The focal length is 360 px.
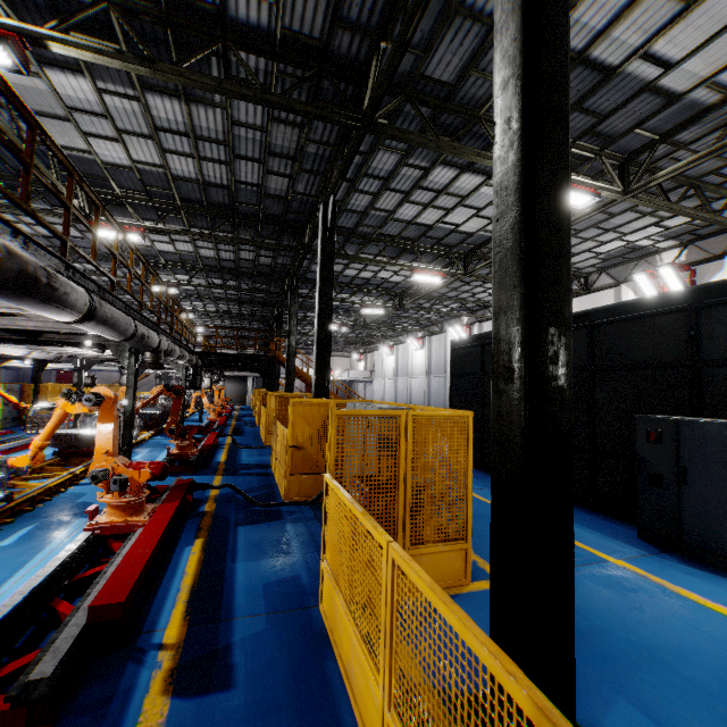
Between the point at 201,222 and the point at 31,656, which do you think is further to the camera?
the point at 201,222

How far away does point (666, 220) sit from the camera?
13.6 metres

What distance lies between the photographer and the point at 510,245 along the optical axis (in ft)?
9.26

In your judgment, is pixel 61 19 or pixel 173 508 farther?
pixel 61 19

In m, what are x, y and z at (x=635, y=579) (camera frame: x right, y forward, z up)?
(3.76, 5.03, -2.99)

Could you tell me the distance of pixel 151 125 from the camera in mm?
9367

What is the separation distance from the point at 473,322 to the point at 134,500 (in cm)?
2752

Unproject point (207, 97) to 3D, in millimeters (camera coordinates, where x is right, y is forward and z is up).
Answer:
(-3642, 8477, 6212)

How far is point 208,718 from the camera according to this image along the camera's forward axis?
8.95 feet

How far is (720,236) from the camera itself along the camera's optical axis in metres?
14.2

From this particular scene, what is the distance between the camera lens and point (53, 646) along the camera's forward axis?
9.45 ft

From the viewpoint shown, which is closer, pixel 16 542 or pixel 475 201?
pixel 16 542

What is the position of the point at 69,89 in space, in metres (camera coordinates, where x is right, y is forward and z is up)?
(-6.77, 8.38, 6.32)

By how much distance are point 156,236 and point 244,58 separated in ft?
38.2

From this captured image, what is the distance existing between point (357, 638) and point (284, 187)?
12.6 m

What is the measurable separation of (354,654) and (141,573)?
7.52ft

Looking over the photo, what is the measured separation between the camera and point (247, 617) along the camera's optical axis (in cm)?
394

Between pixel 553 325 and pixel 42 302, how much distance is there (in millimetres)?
4850

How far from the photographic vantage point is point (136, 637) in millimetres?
3564

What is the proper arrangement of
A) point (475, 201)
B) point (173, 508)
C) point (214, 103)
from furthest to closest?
1. point (475, 201)
2. point (214, 103)
3. point (173, 508)

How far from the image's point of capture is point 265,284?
23625 millimetres

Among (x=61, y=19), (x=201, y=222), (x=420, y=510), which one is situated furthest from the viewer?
(x=201, y=222)

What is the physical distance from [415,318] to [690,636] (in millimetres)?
30053
